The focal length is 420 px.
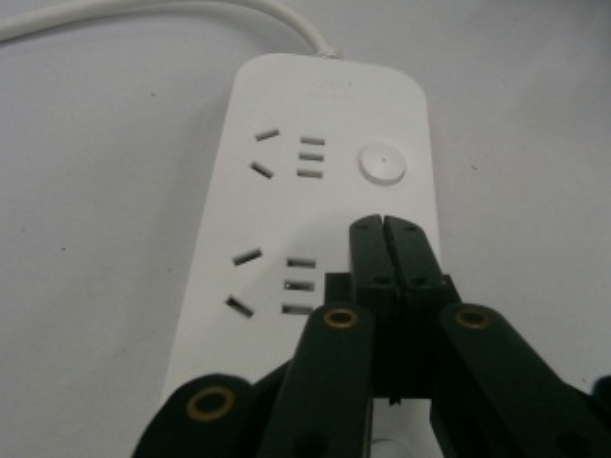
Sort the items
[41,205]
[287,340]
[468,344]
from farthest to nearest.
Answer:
[41,205] → [287,340] → [468,344]

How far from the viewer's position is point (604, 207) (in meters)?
0.163

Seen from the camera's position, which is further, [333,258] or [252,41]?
[252,41]

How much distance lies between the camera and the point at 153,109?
0.171 meters

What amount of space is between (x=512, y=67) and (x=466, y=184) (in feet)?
0.271

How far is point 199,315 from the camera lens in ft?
0.337

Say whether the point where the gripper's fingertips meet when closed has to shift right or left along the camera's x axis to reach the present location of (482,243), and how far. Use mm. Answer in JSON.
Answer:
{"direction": "right", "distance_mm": 48}

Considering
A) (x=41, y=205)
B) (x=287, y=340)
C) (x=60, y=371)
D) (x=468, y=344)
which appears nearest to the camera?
(x=468, y=344)

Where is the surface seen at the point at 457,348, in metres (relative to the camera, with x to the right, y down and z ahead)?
(0.023, 0.018, 0.061)

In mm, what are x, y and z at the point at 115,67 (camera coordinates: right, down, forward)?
(-80, -68, 181)

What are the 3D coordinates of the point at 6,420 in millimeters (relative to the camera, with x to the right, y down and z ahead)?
(-80, 52, 118)

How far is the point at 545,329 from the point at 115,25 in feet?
0.714

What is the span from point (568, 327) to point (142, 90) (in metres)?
0.188

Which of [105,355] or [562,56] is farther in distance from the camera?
[562,56]

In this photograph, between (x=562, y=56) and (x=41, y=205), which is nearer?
(x=41, y=205)

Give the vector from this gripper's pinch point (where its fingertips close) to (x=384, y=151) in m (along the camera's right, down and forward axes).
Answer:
(0.006, -0.032, 0.016)

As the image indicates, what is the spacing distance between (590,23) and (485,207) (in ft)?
0.514

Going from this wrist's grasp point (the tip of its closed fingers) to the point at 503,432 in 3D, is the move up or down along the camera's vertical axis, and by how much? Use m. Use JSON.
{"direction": "down", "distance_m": 0.017}

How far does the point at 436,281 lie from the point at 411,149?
66mm

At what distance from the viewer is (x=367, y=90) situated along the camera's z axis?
0.142 m

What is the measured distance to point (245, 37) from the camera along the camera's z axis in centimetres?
19.5

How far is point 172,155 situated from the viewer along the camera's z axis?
0.530 ft

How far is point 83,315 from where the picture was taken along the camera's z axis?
0.432 ft

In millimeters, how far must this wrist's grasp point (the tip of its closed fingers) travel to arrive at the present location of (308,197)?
26

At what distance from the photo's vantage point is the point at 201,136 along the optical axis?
16.7cm

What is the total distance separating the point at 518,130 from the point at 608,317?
0.288 feet

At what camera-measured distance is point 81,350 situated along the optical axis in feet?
0.417
